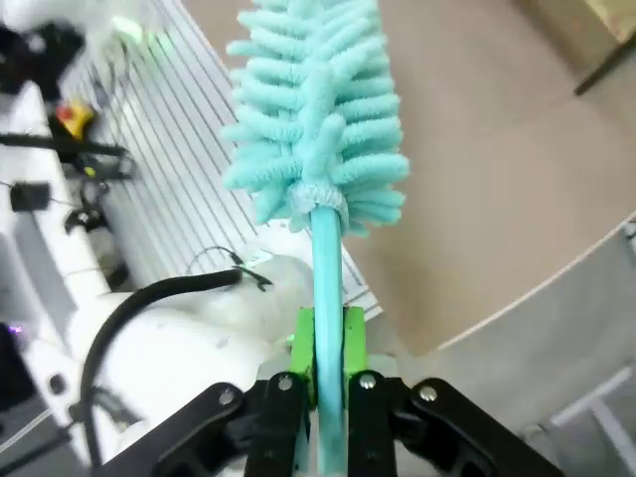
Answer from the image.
Query: Would the spot at (170, 206) be farther from the viewpoint than the spot at (353, 128)?
A: No
B: Yes
Result: B: Yes
Query: Which is further into the scene, the spot at (34, 120) or the teal duster near (316, 110)?
A: the teal duster near (316, 110)
B: the spot at (34, 120)
Result: B: the spot at (34, 120)
Query: In three-dimensional space, how far apart are the spot at (301, 21) and the teal duster near (316, 110)?
A: 0.8 inches
B: 1.8 inches
Result: B: 1.8 inches
Query: Need depth of the spot at (131, 174) from the camera.
A: 13.8 inches
B: 29.7 inches
C: 3.0 inches
D: 6.4 inches
Result: B: 29.7 inches
Query: Of the two, the spot at (593, 276) and the spot at (301, 21), which one is farther back?
A: the spot at (593, 276)
B: the spot at (301, 21)
Result: A: the spot at (593, 276)
Query: What depth does the camera see the spot at (451, 299) at?
A: 33.0 inches
B: 17.6 inches
Result: B: 17.6 inches
